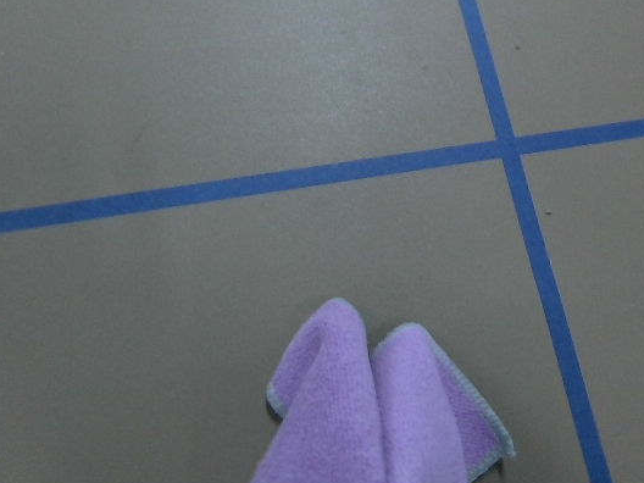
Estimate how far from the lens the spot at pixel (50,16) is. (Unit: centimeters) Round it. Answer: Somewhere near 30 cm.
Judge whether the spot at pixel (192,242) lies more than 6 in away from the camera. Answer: Yes
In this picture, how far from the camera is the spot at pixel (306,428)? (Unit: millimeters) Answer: Its depth is about 200 mm.
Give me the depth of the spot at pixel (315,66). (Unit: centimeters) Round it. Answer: It's about 30 cm away.
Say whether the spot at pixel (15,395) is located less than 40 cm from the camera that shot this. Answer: Yes
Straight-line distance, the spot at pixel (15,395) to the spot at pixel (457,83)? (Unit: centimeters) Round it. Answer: I'd say 26 cm.
